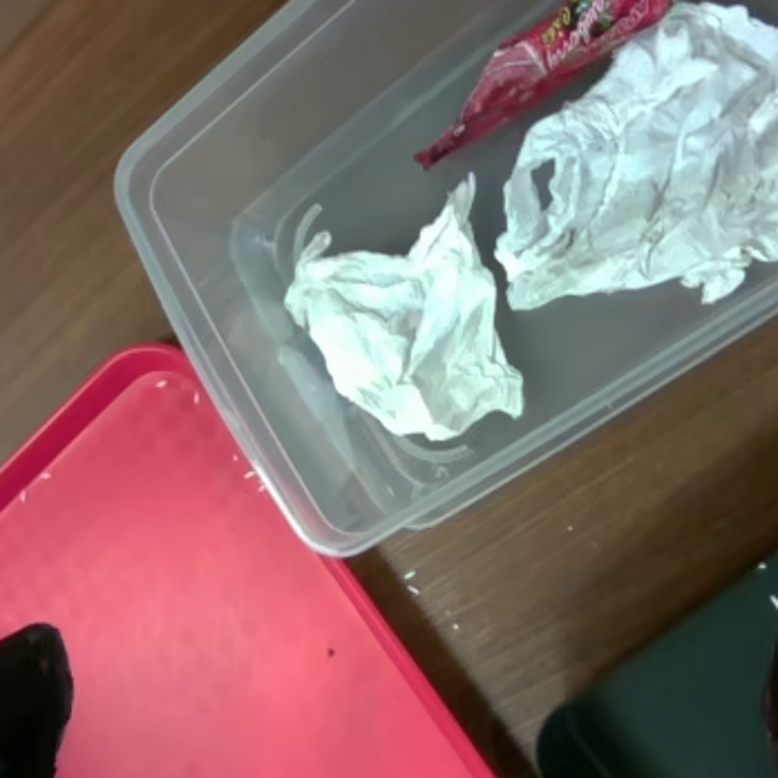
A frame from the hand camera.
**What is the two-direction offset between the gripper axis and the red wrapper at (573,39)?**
6.6 centimeters right, 8.2 centimeters up

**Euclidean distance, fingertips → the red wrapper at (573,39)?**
29.4 centimeters

